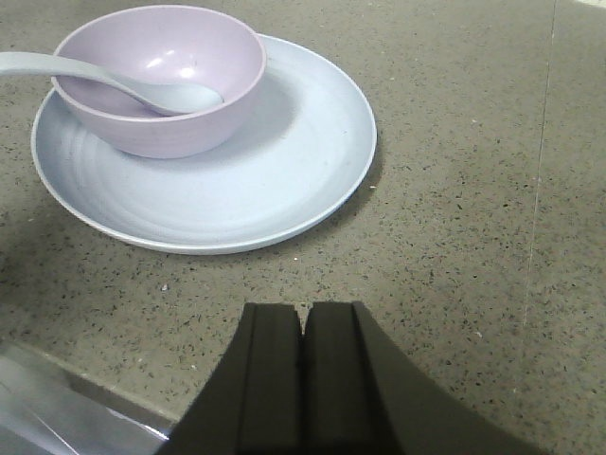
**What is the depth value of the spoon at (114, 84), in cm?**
30 cm

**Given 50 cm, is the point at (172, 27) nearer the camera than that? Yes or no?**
yes

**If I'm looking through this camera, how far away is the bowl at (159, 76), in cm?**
37 cm

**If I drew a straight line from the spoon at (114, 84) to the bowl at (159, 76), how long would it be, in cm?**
7 cm

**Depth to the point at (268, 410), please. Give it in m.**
0.07 m

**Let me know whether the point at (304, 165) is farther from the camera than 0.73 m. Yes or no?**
no

